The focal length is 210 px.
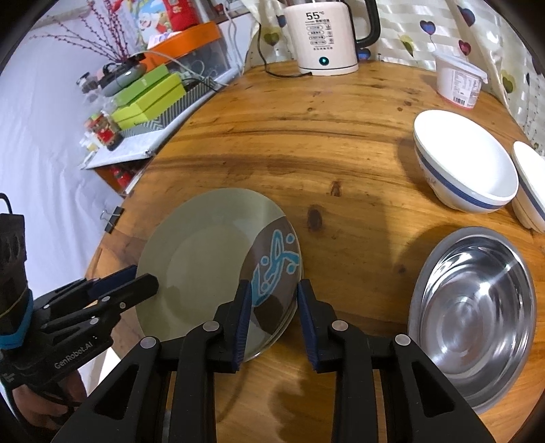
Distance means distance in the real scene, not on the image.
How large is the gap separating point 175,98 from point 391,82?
53.0 cm

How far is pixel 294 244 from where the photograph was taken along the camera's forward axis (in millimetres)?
129

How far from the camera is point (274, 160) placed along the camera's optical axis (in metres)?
0.235

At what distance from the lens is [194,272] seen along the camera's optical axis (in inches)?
6.12

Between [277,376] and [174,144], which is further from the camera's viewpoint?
[174,144]

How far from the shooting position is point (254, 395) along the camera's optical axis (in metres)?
0.121

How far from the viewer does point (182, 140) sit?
13.44 inches

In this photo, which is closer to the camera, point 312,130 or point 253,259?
point 253,259

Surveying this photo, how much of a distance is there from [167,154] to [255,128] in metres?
0.174

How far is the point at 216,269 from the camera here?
15.0 cm

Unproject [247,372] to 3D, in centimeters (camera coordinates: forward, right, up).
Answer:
(13.1, -1.8, -10.5)

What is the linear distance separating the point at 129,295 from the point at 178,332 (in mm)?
47

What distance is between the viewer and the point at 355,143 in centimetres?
21.7

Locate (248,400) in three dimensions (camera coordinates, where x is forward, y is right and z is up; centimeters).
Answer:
(11.9, -1.7, -12.6)

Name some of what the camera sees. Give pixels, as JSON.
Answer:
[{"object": "steel bowl", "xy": [473, 307]}]

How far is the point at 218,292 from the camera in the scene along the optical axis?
14.2 centimetres

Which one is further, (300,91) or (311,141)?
(300,91)

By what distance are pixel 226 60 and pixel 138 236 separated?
27.40 inches
